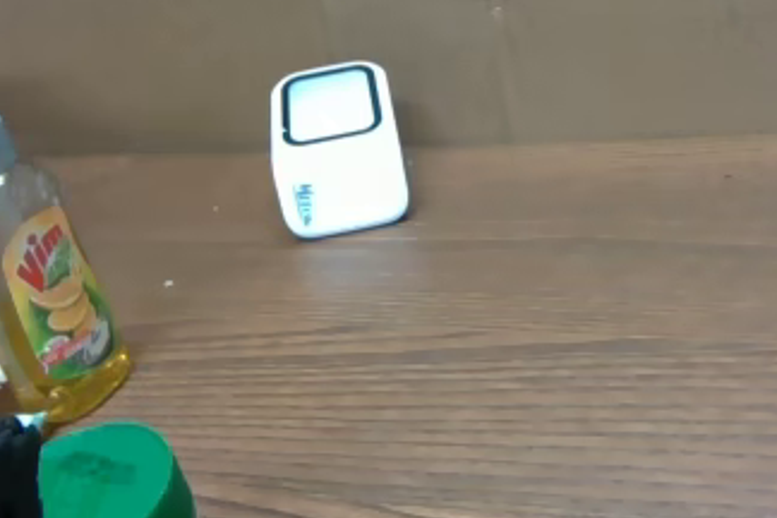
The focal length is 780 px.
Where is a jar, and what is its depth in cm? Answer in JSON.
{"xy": [118, 514], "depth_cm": 23.5}
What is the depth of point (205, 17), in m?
0.697
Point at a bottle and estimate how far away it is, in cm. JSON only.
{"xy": [37, 274], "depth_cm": 38.1}
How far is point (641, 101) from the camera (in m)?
0.609
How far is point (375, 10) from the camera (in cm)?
64.4
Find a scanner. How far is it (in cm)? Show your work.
Position in the image: (336, 147)
Opposite edges: (271, 163), (398, 137)
Size in pixels = √((398 − 271)² + (163 − 137)²) = 130 px
Real size ≈ 8.9 cm
Distance from the camera = focal length × real size / size in pixels = 780 × 8.9 / 130 = 53.4 cm
